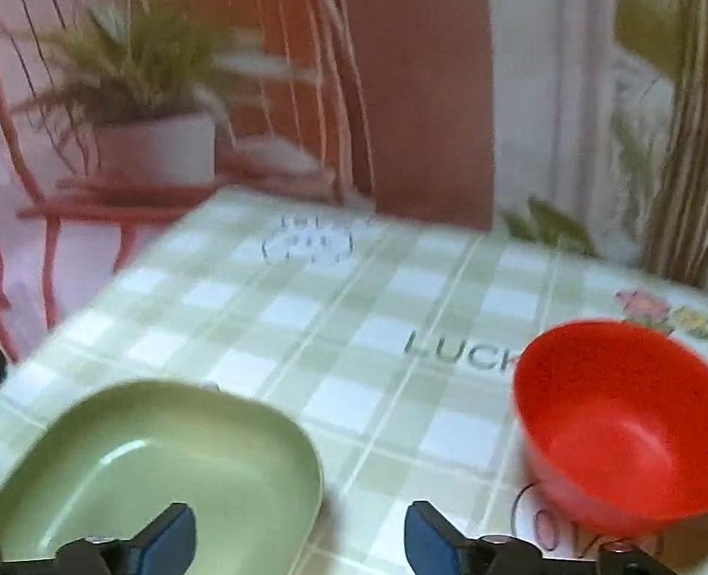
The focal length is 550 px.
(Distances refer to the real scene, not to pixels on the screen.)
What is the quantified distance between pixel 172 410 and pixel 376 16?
0.325 metres

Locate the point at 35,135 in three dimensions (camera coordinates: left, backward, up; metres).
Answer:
(0.354, -0.547, 0.190)

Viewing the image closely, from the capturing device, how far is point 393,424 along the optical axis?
27.9 centimetres

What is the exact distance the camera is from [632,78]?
0.361 m

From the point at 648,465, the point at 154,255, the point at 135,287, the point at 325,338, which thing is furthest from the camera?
the point at 154,255

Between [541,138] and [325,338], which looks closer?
[325,338]

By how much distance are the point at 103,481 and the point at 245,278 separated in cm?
18.9

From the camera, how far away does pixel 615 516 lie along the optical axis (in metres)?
0.182

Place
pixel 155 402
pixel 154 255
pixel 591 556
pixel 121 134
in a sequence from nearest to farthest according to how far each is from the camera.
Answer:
pixel 591 556 < pixel 155 402 < pixel 154 255 < pixel 121 134

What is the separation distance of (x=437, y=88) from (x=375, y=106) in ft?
0.188

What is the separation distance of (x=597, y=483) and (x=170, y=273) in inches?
13.05

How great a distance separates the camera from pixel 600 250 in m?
0.463

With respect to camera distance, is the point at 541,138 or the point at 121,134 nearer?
the point at 541,138

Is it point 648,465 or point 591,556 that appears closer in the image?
point 591,556

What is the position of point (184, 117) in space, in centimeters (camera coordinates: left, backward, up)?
(16.0, -51.1, 17.1)

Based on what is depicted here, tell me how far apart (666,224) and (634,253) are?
1.65 inches

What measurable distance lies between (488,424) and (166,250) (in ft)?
0.986

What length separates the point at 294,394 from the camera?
30.0 cm

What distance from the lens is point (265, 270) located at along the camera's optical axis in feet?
1.337

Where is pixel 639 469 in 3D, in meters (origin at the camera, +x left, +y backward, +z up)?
(-0.143, -0.238, -0.082)

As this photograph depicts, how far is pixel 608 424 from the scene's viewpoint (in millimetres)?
260

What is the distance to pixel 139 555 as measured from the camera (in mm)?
83

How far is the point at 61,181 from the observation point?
23.29 inches
